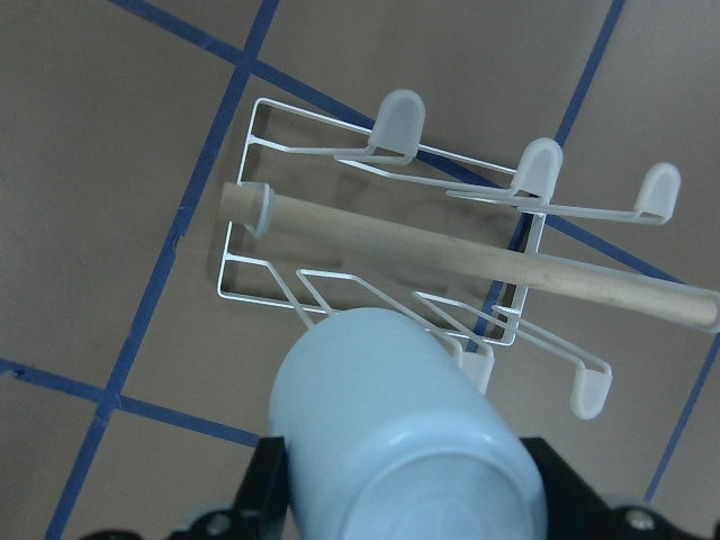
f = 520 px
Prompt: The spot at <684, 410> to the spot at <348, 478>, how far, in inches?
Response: About 19.2 in.

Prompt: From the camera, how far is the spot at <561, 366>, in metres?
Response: About 0.441 m.

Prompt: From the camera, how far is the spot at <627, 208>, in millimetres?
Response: About 435 mm.

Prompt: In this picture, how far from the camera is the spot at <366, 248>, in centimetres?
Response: About 19.9 cm.

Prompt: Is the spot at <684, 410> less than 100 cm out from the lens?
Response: Yes.

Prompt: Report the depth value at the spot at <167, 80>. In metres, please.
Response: About 0.330 m.

